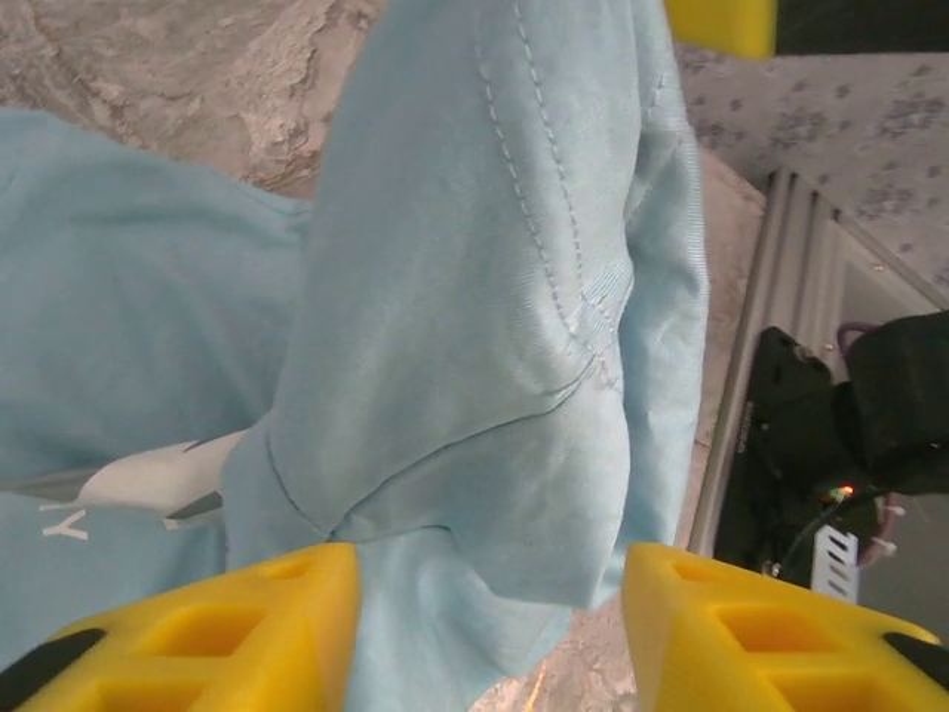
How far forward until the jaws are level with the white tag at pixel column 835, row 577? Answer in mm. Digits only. 219
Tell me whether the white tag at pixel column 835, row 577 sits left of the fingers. No.
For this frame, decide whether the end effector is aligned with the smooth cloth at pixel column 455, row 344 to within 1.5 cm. No.
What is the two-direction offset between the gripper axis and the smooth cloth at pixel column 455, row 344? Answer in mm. left: 6, then up: 31
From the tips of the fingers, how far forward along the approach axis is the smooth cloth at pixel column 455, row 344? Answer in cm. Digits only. 2.2
